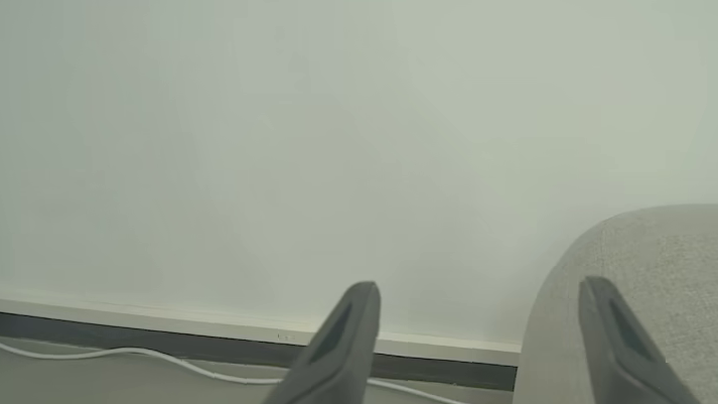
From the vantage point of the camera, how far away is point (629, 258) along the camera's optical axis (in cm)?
26.5

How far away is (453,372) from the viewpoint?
24.88 inches

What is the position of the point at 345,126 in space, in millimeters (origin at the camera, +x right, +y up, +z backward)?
(-11, 75, -525)

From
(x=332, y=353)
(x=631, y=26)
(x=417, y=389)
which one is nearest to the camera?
(x=332, y=353)

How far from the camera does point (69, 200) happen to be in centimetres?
67.6

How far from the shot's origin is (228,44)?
523 mm

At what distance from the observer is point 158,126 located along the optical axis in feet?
1.936

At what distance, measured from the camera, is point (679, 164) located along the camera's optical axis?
43.6cm

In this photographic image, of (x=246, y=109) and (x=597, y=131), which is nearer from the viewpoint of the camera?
(x=597, y=131)

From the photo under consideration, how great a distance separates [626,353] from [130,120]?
59.9 centimetres

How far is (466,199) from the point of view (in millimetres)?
522

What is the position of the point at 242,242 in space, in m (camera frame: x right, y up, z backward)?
(-0.135, -0.049, -0.634)

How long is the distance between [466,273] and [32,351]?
0.624 metres

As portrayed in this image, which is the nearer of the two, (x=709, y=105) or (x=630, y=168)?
(x=709, y=105)

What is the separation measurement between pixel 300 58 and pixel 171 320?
0.406m

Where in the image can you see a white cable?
[130, 351]

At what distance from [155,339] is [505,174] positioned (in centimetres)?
53.5

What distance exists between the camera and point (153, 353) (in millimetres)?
727
